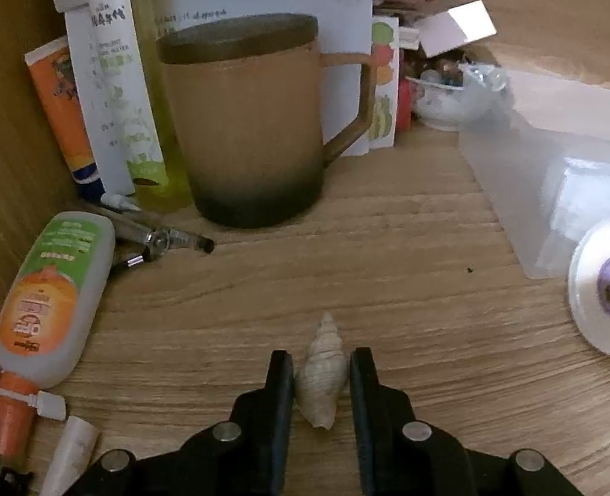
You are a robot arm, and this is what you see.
Input: What's the distance to the surface at <49, 263> from the camera position?
A. 170 mm
B. 90 mm
Output: A. 170 mm
Input: camera distance: the surface at <257, 173> less than the surface at <394, 198>?
A. Yes
B. No
Output: A. Yes
Input: What is the depth value of the surface at <308, 333>?
A. 167 mm
B. 45 mm
C. 70 mm
D. 108 mm
Output: A. 167 mm
Input: For this image, determine the depth of the surface at <177, 164>.
A. 442 mm
B. 60 mm
C. 227 mm
D. 117 mm
Output: C. 227 mm
